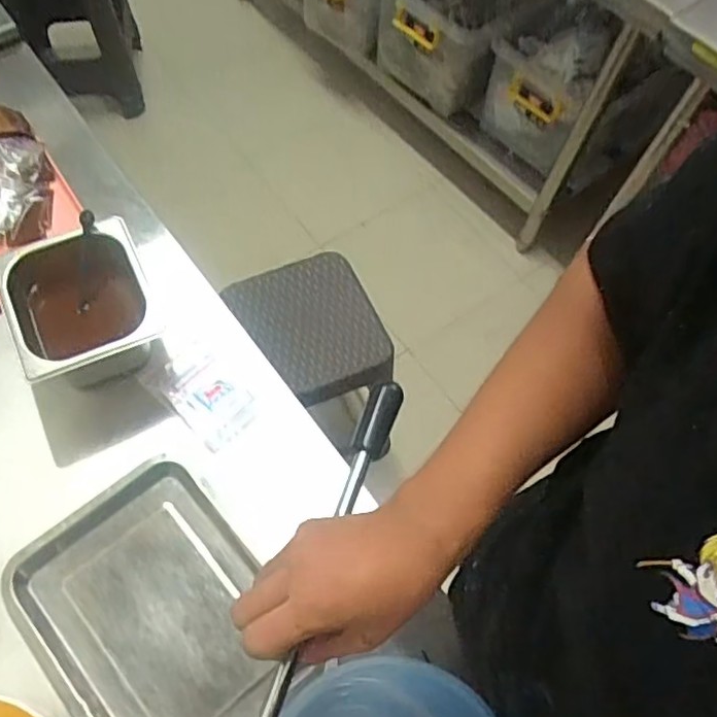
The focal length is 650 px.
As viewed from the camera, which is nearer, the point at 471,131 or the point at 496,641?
the point at 496,641

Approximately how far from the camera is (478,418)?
0.455 meters

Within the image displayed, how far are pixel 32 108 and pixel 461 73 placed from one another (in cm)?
94.8

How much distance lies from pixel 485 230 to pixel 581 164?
10.25 inches

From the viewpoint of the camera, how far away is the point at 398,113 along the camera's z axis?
1764 millimetres

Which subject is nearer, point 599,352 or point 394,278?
point 599,352

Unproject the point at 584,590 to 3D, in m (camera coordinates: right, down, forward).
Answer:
(0.193, 0.202, 0.571)

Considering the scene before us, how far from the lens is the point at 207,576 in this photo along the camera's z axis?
669mm

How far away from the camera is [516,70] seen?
150.7cm

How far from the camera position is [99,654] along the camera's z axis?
62.2 cm

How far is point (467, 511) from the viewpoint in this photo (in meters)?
0.414

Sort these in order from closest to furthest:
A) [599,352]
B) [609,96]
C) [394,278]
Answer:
[599,352] < [609,96] < [394,278]

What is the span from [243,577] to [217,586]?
0.029 m

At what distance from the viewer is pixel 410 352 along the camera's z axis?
161.0 centimetres

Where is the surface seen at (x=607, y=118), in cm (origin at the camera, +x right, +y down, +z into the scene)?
(50.3, -48.5, 144.2)

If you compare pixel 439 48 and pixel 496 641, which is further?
pixel 439 48

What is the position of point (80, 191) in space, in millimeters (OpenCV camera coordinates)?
(-389, -232, 898)

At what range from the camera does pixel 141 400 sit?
30.43 inches

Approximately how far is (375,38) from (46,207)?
1122mm

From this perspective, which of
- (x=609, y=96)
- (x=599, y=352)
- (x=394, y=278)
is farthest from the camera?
(x=394, y=278)

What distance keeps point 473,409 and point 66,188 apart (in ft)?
2.269

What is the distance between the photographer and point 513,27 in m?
1.432

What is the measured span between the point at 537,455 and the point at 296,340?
2.538 feet
